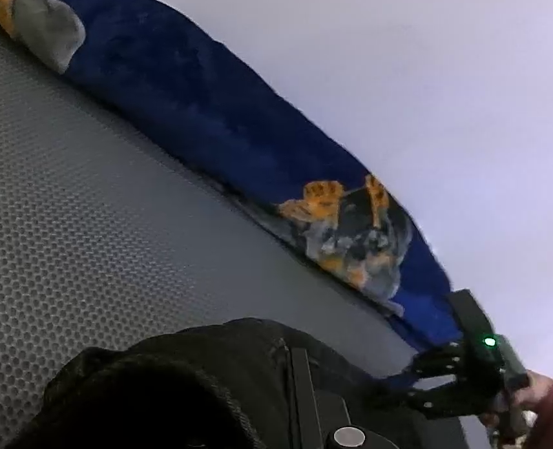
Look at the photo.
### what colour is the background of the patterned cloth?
It's dark blue.

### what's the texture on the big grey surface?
small honeycomb-like dimples

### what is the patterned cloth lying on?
a grey textured, mattress-like surface

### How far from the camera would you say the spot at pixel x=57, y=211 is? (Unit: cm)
23.9 cm

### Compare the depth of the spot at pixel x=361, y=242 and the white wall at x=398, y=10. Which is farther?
the spot at pixel x=361, y=242

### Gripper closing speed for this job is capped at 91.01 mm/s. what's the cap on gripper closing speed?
91.01 mm/s

